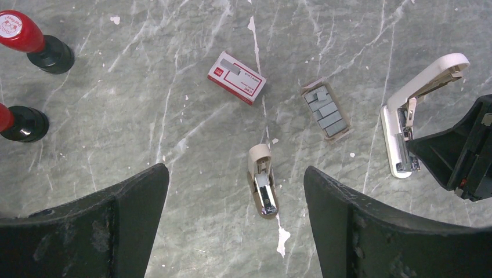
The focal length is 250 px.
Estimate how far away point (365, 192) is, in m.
0.349
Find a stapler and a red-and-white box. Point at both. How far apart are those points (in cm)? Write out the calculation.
Stapler: pixel (443, 72), depth ≈ 26.1 cm
Red-and-white box: pixel (230, 73), depth ≈ 32.0 cm
Difference across the image ≈ 22.9 cm
Depth difference = 32.0 - 26.1 = 5.9 cm
Distance = √(difference across the image² + depth difference²) = √(22.9² + 5.9²) = 23.6 cm
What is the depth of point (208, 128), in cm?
32.6
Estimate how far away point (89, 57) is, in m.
0.313
